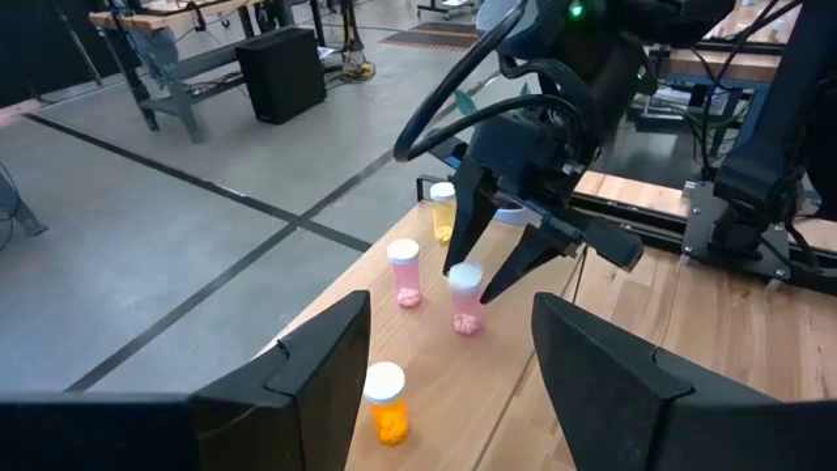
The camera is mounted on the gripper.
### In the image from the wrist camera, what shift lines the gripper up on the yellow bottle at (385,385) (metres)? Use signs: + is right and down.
-0.032, 0.115

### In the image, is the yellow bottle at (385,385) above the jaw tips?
no

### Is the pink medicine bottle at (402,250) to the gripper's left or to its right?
left

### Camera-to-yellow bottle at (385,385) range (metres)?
0.255

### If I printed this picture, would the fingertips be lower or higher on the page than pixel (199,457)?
higher

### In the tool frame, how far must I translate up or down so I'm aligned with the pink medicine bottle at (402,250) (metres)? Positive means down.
0.074

